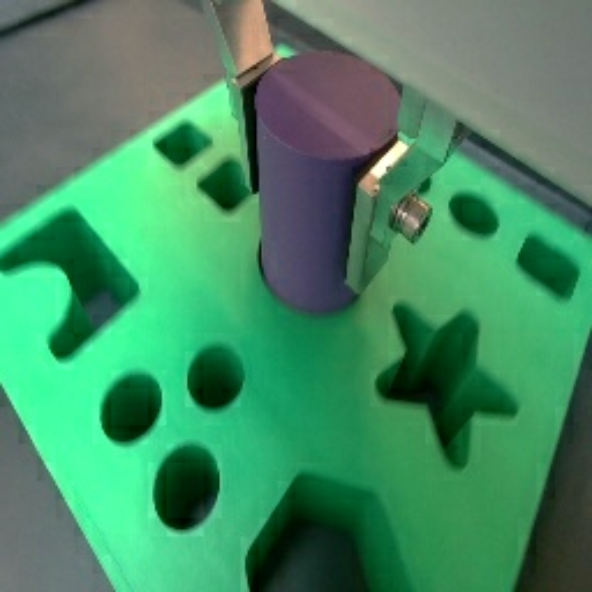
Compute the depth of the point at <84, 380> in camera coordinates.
The camera is separated from the point at <84, 380> by 13.5 cm.
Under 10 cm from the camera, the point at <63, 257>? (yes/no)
no
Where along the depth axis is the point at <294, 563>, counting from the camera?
The depth of the point at <294, 563> is 15.2 cm.
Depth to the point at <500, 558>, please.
From the viewpoint of this photo, the point at <500, 558> is 11.3 cm away.
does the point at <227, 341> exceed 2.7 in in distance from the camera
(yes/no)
yes
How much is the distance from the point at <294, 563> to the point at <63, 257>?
Measured point to point, the point at <294, 563> and the point at <63, 257> are 16.1 cm apart.
